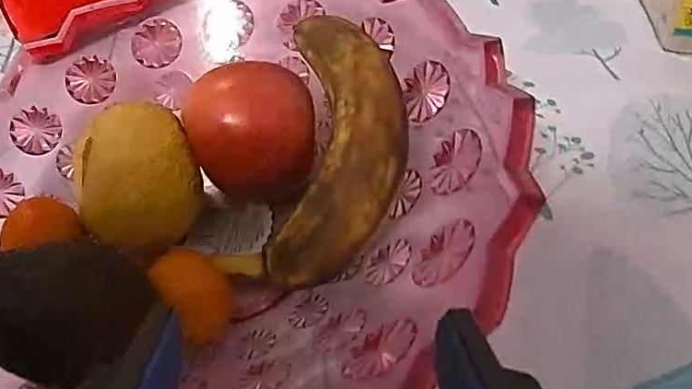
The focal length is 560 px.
To fit around the red apple @ (x=247, y=114), the fingers should spread 2.2 inches.
